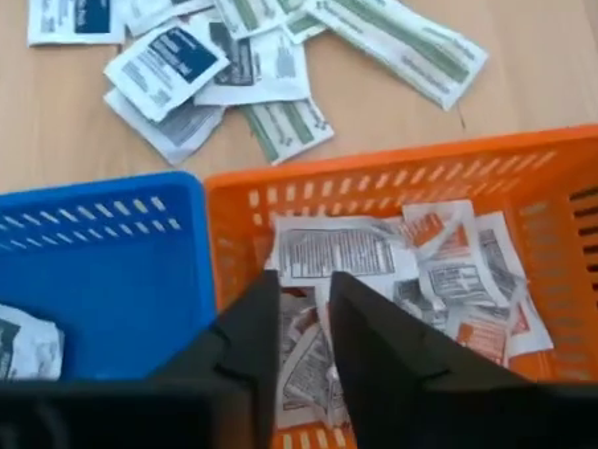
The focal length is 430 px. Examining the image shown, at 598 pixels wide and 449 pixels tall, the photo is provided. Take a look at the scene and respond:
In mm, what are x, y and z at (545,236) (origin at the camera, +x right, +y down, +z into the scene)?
(105, 5, 194)

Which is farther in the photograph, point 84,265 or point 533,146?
point 84,265

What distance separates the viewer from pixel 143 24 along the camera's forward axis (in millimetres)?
210

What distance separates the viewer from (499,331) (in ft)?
0.627

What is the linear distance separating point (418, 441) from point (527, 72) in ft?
0.704

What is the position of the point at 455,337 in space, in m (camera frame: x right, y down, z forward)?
(0.066, 0.048, 0.189)

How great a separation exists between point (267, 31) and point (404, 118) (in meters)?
0.080

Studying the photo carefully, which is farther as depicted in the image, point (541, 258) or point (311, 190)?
point (541, 258)

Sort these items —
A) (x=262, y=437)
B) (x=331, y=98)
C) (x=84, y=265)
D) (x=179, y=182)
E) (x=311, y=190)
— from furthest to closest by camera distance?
(x=331, y=98)
(x=84, y=265)
(x=311, y=190)
(x=179, y=182)
(x=262, y=437)

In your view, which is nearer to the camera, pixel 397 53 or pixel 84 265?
pixel 84 265

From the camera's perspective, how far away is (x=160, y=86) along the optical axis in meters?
0.199

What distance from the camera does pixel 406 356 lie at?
0.221 ft

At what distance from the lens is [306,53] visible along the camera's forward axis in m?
0.217

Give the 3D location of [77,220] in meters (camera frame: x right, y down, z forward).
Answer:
(-0.087, -0.002, 0.161)

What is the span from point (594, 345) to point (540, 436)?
0.167m

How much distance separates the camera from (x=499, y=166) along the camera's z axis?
171 millimetres

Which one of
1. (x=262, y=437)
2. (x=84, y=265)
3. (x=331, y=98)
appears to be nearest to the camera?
(x=262, y=437)

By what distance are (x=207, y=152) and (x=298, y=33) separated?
0.075 m

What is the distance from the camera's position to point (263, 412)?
6.9cm

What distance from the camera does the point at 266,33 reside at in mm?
213

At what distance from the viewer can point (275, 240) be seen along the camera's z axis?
0.183 metres

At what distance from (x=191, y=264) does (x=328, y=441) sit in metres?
0.094

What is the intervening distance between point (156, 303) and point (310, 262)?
7.2 cm
